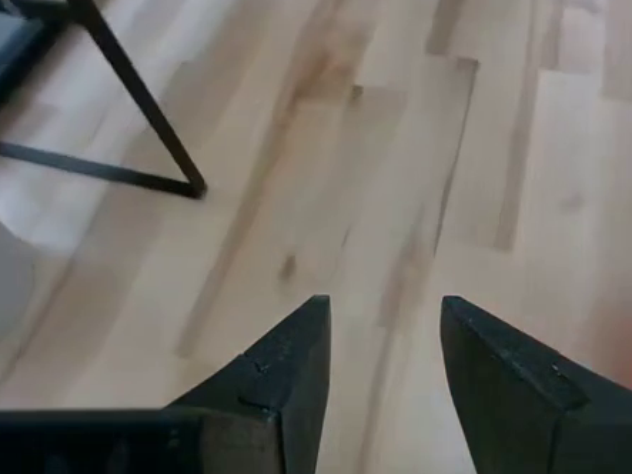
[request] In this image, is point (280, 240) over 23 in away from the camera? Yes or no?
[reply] no
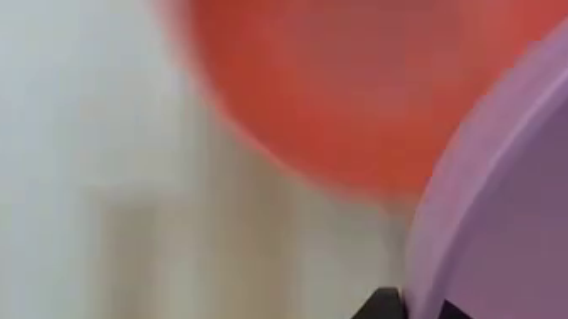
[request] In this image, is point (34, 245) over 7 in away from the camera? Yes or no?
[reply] yes
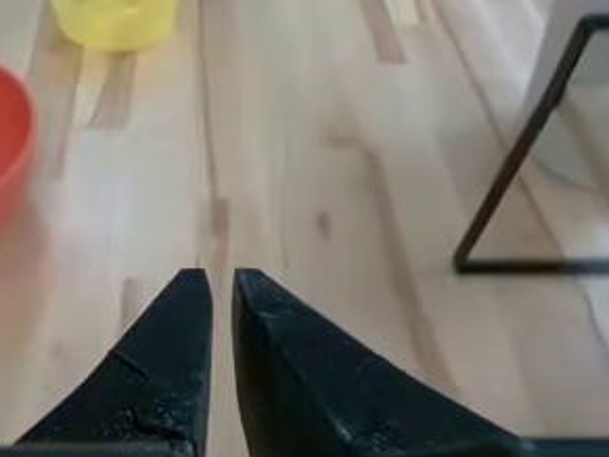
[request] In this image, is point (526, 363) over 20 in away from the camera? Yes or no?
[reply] no
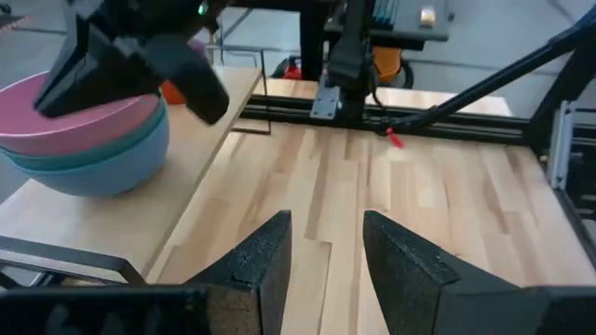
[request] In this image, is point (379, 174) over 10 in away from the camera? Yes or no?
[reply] yes
